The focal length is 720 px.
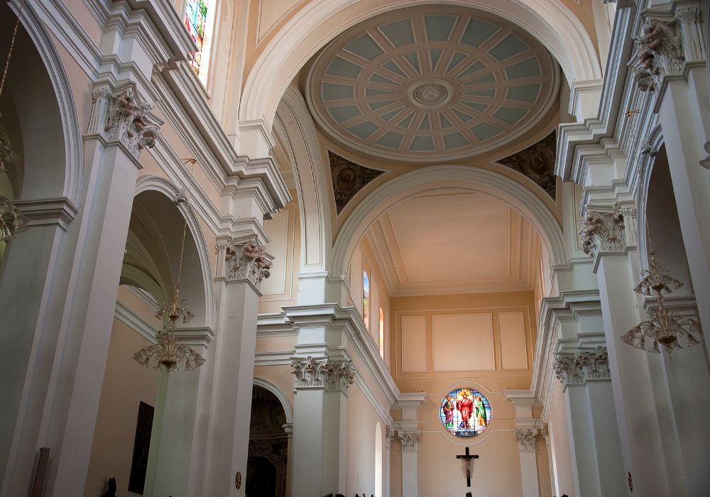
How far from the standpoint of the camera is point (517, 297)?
22.8m

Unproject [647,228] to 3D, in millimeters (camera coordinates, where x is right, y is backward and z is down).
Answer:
(2972, -7258, -205)

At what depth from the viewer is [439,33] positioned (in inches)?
445

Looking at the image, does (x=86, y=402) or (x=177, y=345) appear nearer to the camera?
(x=86, y=402)

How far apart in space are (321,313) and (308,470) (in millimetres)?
2884

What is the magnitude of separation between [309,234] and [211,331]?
6.10m

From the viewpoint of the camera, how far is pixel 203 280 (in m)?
8.62

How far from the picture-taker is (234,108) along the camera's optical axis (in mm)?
9820

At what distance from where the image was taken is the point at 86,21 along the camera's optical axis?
6320 mm

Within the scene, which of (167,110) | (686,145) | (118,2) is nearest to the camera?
(686,145)

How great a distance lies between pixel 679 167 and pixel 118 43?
16.2ft

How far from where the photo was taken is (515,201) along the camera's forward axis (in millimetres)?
14445

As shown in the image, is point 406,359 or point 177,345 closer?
point 177,345

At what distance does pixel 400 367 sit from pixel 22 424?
18251 mm

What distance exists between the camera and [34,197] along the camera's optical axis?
227 inches

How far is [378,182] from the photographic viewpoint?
14930 mm

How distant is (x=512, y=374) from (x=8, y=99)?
1854 cm

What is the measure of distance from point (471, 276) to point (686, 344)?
15336 mm

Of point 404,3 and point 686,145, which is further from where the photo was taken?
point 404,3

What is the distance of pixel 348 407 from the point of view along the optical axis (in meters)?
14.9

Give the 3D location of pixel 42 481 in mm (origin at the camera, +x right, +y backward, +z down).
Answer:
(-2224, -5086, 1654)

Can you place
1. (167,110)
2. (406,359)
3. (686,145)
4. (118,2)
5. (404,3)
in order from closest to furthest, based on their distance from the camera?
(686,145)
(118,2)
(167,110)
(404,3)
(406,359)

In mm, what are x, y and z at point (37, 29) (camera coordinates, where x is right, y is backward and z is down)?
(-2456, -5539, -1697)
